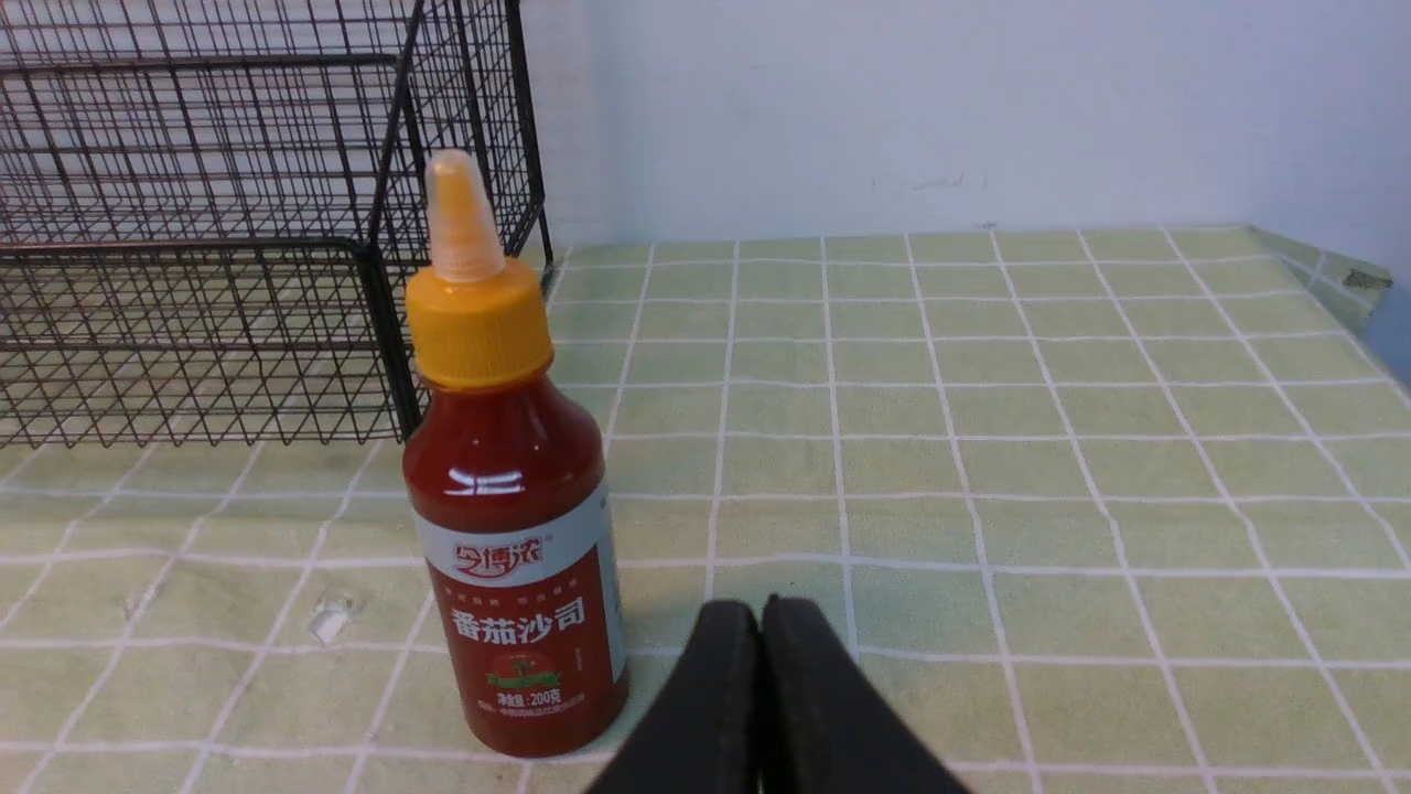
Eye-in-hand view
Is the red sauce bottle at (502, 459) more than 2 cm wide, edge to edge? Write 1 for yes and 0 for no.
1
